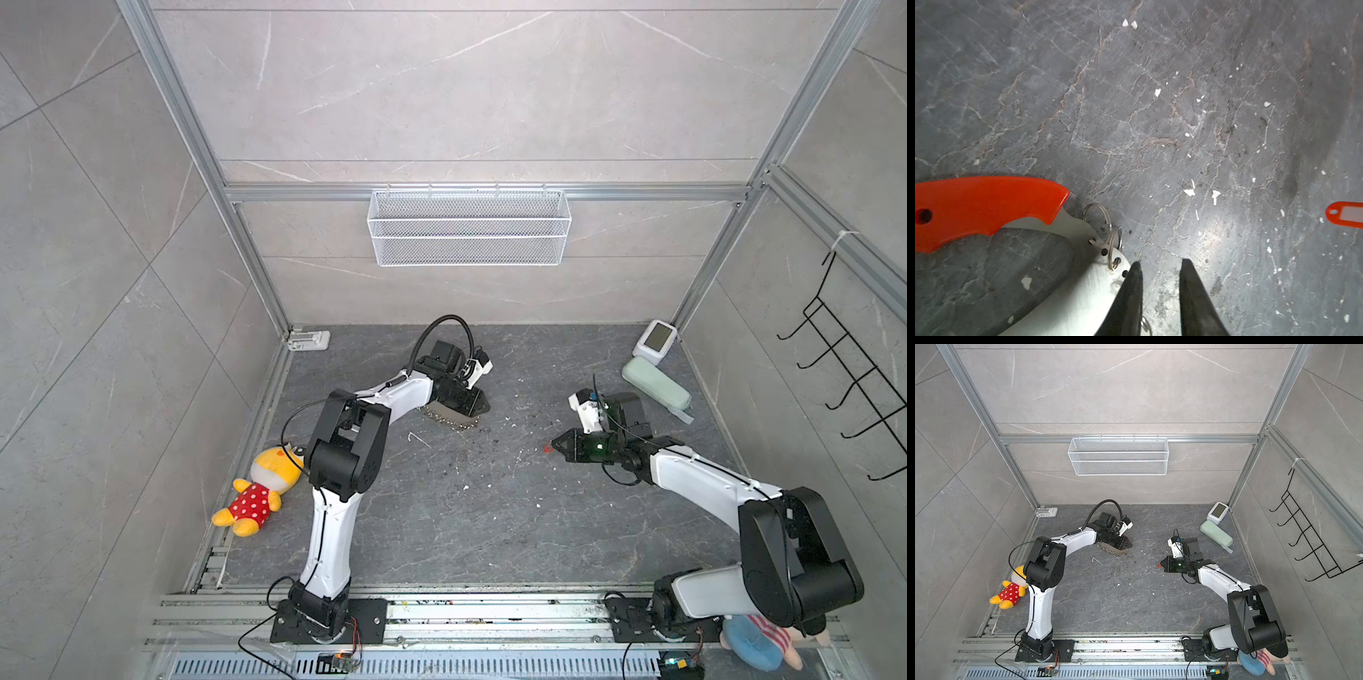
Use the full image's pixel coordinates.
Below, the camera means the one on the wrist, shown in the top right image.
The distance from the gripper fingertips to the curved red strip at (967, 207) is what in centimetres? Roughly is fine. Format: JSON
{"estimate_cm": 10}
